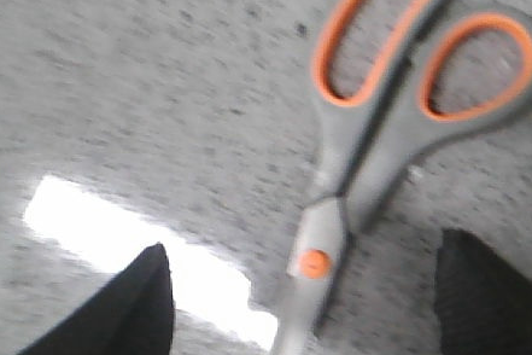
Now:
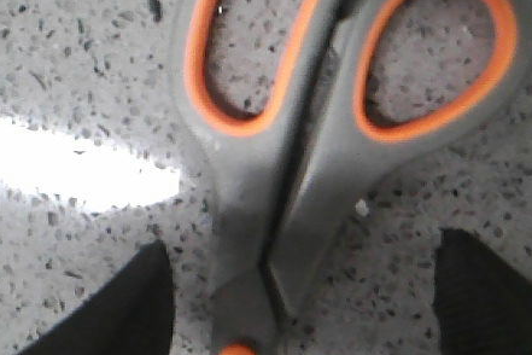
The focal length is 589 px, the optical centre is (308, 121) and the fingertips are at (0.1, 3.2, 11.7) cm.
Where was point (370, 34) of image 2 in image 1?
[437, 53]
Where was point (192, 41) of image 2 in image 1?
[321, 46]
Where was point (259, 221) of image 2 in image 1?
[344, 165]
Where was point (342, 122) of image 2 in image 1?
[408, 105]
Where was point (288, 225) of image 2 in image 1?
[362, 171]
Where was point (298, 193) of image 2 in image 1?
[372, 150]
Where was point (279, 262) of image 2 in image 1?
[351, 198]
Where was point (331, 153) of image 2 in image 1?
[398, 125]
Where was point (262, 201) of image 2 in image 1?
[347, 152]
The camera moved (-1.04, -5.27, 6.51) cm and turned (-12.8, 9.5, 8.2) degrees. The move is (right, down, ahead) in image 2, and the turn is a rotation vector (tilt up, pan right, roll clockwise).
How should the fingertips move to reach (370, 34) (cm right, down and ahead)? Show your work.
In image 1: (437, 53)
Lens distortion: small
Without the rotation = (437, 53) rotated by (12.8, -9.5, -8.2) degrees = (321, -95)
Shift in y = -95 - 34 = -129 px
Pixels from centre = -95 - 121 = -216 px
Depth = (focal length * move down - pixels from centre * move ahead) / shift = (589 * (-5.27) - (-216) * 6.51) / (-129) = (-3104.03 - (-1406.16)) / (-129) = -1697.87 / (-129) = 13.2 cm
Right of the camera = (x - centre x) * depth / focal length = (370 - 308) * 13.2 / 589 = 1.4 cm
Down from the camera = (y - centre y) * depth / focal length = (34 - 121) * 13.2 / 589 = -1.9 cm
Offset = (right, down, depth) - fingertips = (1.4, -1.9, 13.2) - (0.1, 3.2, 11.7) = (1.3, -5.1, 1.5) cm
Between the fingers? no
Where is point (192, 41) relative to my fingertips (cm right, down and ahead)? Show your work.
In image 1: (321, 46)
Lens distortion: small
Without the rotation = (321, 46) rotated by (12.8, -9.5, -8.2) degrees = (199, -90)
Shift in y = -90 - 41 = -131 px
Pixels from centre = -90 - 121 = -211 px
Depth = (focal length * move down - pixels from centre * move ahead) / shift = (589 * (-5.27) - (-211) * 6.51) / (-131) = (-3104.03 - (-1373.61)) / (-131) = -1730.42 / (-131) = 13.2 cm
Right of the camera = (x - centre x) * depth / focal length = (192 - 308) * 13.2 / 589 = -2.6 cm
Down from the camera = (y - centre y) * depth / focal length = (41 - 121) * 13.2 / 589 = -1.8 cm
Offset = (right, down, depth) - fingertips = (-2.6, -1.8, 13.2) - (0.1, 3.2, 11.7) = (-2.7, -5.0, 1.5) cm
Between the fingers? no
